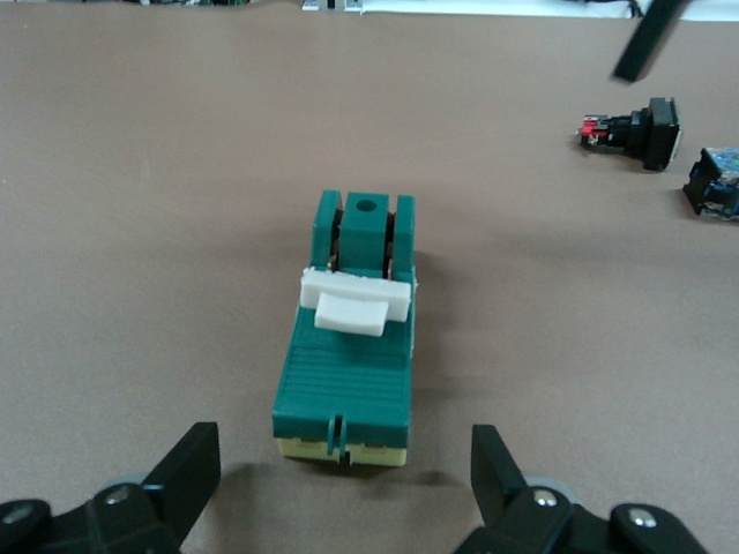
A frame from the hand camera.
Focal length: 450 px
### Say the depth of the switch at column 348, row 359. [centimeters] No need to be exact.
15

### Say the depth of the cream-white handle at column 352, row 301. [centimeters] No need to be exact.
15

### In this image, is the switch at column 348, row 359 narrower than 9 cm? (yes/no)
Yes.

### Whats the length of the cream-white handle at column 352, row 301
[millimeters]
38

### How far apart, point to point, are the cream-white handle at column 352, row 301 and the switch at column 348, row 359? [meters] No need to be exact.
0.02

